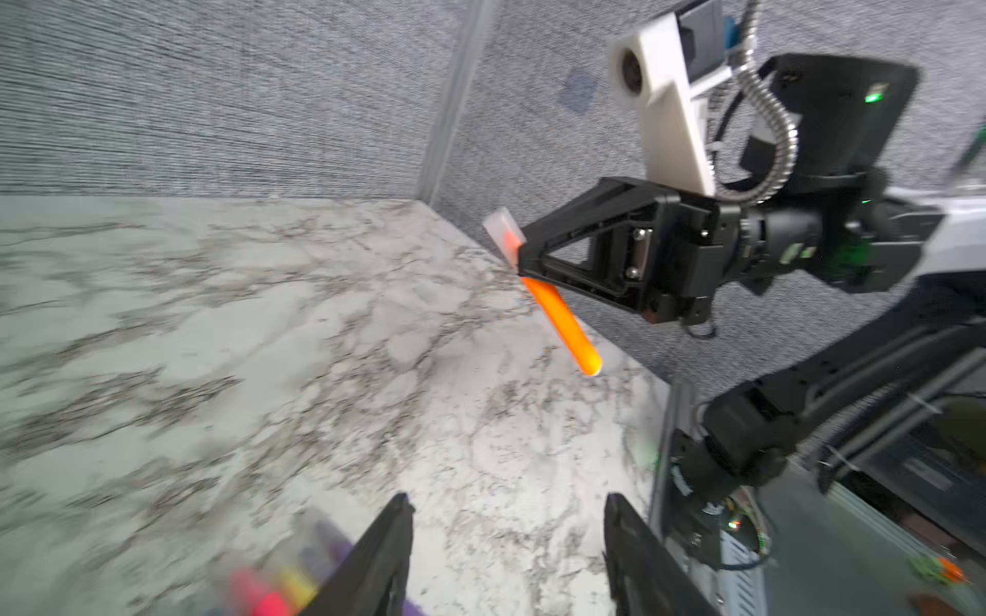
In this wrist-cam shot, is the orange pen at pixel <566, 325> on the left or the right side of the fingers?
Right, I think.
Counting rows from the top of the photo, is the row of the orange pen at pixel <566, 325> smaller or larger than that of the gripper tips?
The row number is smaller for the orange pen at pixel <566, 325>.
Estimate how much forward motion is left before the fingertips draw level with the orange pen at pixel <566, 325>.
Around 127 mm forward.
